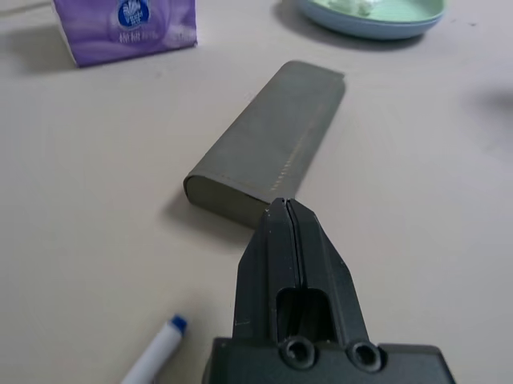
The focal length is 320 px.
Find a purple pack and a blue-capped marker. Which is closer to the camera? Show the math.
Purple pack: at (106, 31), depth ≈ 27.3 cm
Blue-capped marker: at (164, 344), depth ≈ 14.3 cm
Comparison: 14.3 < 27.3
Closer: blue-capped marker
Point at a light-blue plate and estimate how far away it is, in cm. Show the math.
Pixel: (369, 19)
Opposite edges: (312, 20), (439, 20)
Apparent size = 439 − 312 = 127 px
True size ≈ 15.1 cm
Distance from the camera = focal length × true size / apparent size = 320 × 15.1 / 127 = 38.0 cm
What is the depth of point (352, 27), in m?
0.36
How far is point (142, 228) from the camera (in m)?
0.18
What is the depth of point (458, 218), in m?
0.21
